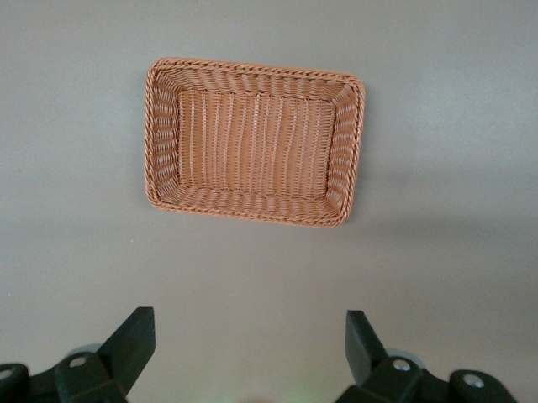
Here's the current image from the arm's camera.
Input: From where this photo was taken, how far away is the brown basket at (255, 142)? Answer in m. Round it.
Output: 0.58
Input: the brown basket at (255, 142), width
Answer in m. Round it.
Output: 0.24
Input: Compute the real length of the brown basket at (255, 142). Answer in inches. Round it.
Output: 14
